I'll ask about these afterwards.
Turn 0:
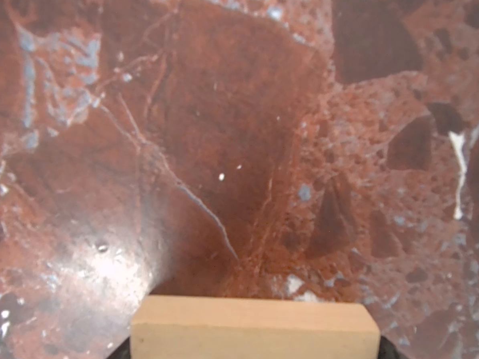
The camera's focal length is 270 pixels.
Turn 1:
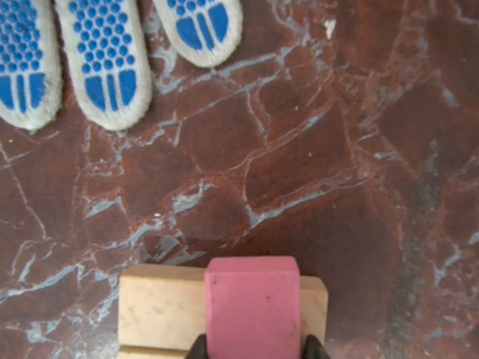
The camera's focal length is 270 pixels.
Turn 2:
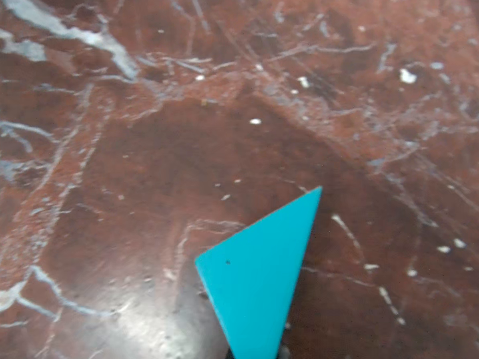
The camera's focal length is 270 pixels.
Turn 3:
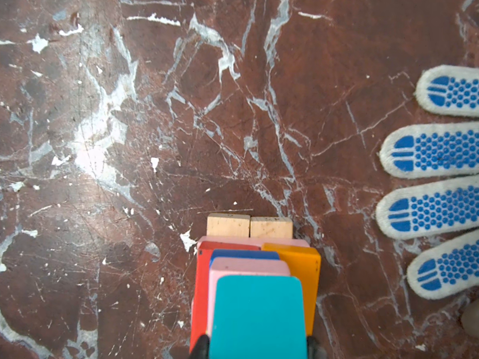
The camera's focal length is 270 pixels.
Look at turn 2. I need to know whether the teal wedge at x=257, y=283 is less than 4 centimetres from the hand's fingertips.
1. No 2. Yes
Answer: 2. Yes
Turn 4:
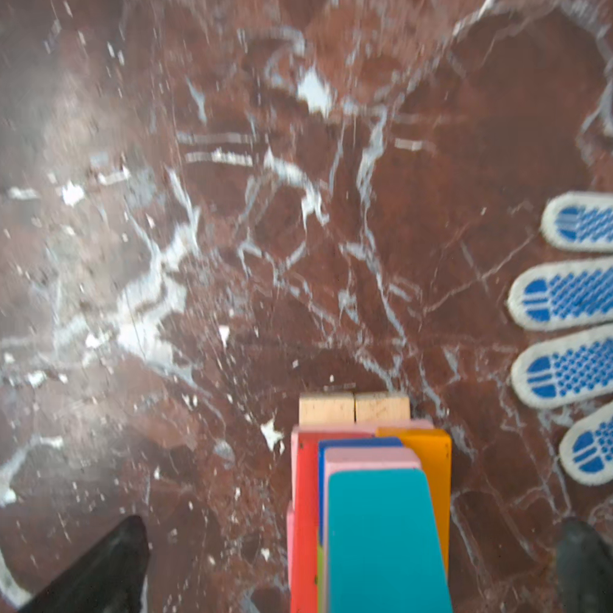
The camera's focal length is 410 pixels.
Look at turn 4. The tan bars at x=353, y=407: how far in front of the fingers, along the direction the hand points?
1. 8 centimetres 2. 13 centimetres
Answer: 1. 8 centimetres
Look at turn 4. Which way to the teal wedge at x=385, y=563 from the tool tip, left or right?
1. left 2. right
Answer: 2. right
